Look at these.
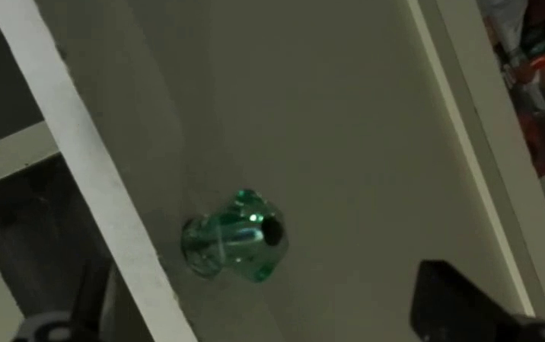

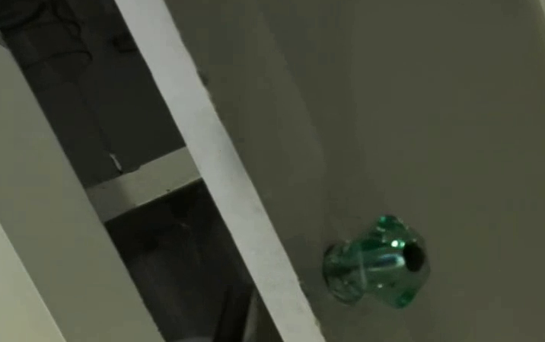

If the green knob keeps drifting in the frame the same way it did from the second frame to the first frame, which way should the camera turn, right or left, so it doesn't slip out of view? left
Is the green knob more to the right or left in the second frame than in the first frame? right
